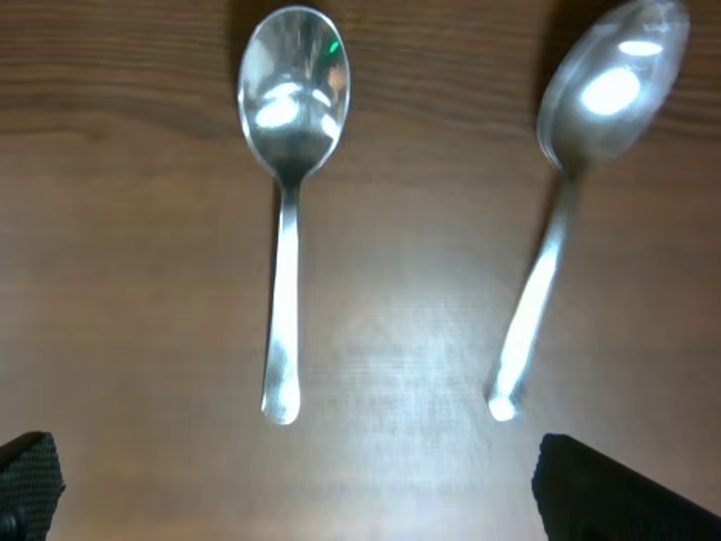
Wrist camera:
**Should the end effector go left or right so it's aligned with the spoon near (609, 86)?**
Right!

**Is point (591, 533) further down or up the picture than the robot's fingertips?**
Down.

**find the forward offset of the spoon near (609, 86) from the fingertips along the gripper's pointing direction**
Roughly 13 centimetres.

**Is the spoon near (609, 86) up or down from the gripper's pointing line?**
Up.

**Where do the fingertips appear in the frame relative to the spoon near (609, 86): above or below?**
Below.

